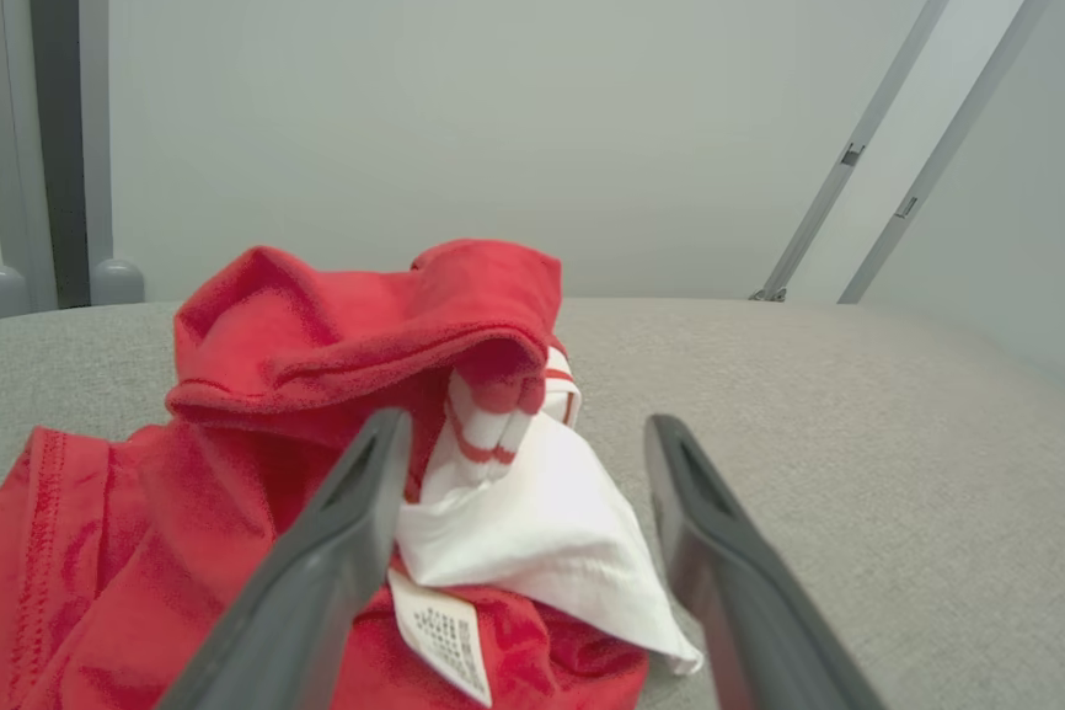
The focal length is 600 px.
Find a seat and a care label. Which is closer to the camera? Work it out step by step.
Seat: pixel (919, 476), depth ≈ 34.8 cm
Care label: pixel (444, 636), depth ≈ 13.5 cm
Compare the depths: 13.5 < 34.8
Answer: care label
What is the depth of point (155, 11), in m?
0.43
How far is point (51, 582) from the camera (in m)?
0.16
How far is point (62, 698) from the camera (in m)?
0.12
